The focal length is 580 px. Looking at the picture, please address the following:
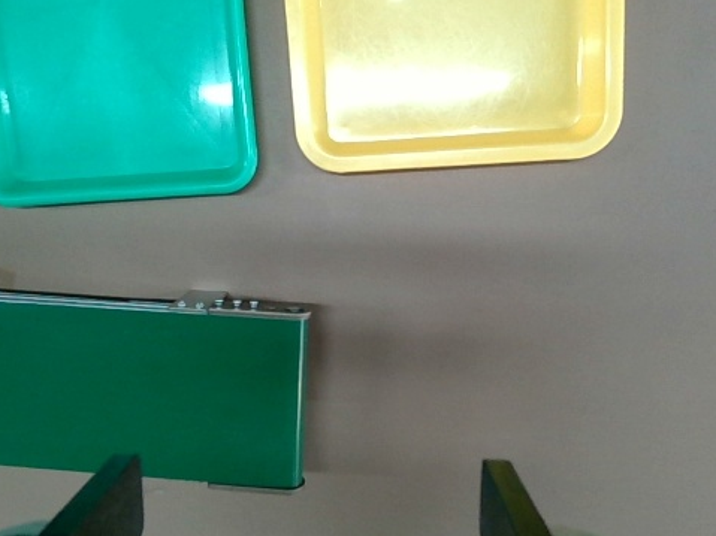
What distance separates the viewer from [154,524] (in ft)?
1.912

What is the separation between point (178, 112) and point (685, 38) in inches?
16.91

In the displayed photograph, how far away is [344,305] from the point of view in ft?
1.732

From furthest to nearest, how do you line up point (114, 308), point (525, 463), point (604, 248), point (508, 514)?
point (525, 463)
point (604, 248)
point (114, 308)
point (508, 514)

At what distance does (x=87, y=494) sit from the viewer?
0.127 metres

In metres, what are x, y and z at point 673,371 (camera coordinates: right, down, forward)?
(0.286, 0.094, 0.523)

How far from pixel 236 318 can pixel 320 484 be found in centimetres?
20.4

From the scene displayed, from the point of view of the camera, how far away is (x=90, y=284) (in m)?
0.538

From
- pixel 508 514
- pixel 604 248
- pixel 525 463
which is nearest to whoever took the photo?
pixel 508 514

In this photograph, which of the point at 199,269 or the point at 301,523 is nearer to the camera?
the point at 199,269

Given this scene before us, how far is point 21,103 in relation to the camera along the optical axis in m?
0.509

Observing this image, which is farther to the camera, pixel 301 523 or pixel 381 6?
pixel 301 523

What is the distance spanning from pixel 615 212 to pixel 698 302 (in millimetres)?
112

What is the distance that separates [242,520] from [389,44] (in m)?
0.471

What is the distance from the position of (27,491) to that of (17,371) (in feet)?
0.592

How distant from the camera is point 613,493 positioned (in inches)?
21.62

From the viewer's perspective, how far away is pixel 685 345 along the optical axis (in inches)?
20.40

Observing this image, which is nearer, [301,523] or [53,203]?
[53,203]

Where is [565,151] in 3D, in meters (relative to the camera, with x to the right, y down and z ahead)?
(0.171, -0.096, 0.475)

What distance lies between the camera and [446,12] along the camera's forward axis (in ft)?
1.557

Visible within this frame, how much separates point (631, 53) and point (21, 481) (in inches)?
27.54

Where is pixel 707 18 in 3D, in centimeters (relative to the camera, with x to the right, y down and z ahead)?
(28.4, -20.3, 46.6)

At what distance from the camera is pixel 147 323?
1.548 feet
